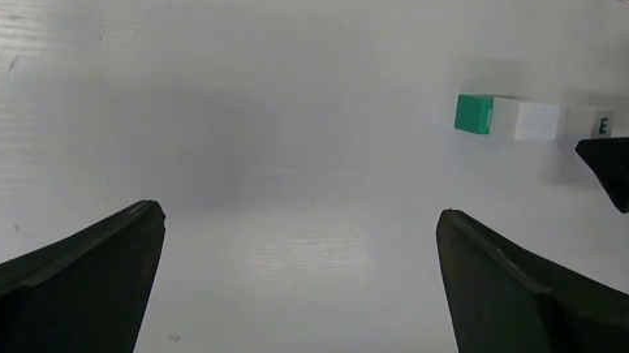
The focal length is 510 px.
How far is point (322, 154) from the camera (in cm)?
38.6
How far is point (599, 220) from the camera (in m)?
0.551
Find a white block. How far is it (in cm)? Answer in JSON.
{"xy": [518, 119], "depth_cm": 38.7}
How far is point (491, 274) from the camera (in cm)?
10.4
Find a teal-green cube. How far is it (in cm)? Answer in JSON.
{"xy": [475, 108], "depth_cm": 41.5}
